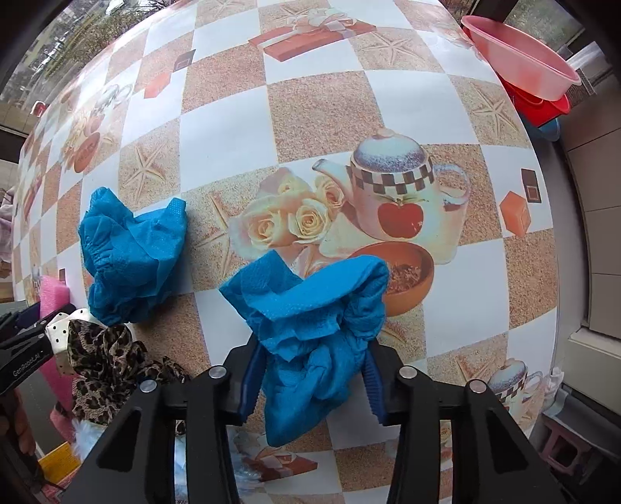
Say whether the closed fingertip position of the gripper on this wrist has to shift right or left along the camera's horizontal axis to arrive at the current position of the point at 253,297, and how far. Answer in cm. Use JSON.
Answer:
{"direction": "left", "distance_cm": 2.6}

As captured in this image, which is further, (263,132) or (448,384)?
(263,132)

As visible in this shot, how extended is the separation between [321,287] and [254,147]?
0.09 meters

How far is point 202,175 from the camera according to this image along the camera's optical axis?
130 mm

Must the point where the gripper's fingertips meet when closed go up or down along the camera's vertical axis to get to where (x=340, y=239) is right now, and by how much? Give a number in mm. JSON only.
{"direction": "up", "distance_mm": 50}

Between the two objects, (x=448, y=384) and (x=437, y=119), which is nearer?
(x=448, y=384)

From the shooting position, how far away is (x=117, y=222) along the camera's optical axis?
0.326ft

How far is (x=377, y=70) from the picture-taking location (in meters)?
0.12

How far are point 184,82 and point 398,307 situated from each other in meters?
0.23

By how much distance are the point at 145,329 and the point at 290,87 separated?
194mm

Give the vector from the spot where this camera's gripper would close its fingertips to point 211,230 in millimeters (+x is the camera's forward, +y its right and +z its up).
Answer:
(2, -61, 57)

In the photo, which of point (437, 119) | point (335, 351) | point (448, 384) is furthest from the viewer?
point (437, 119)

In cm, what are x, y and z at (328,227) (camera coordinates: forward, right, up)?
(12.7, 0.8, 2.0)

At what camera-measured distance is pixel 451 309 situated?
12.3cm

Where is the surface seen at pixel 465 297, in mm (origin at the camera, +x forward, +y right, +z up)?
(122, 91, -19)

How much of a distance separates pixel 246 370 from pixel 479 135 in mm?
191

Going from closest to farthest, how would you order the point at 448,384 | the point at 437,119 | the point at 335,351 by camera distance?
the point at 448,384
the point at 335,351
the point at 437,119

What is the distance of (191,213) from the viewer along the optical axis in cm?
13.1

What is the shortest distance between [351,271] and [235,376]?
6.0cm

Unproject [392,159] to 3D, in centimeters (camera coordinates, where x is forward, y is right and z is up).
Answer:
(12.2, 4.6, 6.0)

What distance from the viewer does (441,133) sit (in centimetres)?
11.9

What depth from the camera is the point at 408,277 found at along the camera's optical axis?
0.12 metres

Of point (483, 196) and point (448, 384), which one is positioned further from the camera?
point (483, 196)

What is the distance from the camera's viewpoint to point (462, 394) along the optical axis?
0.214 feet

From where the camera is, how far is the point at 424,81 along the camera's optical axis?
117 mm

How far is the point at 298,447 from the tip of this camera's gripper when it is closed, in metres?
0.09

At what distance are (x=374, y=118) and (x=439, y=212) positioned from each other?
0.224 feet
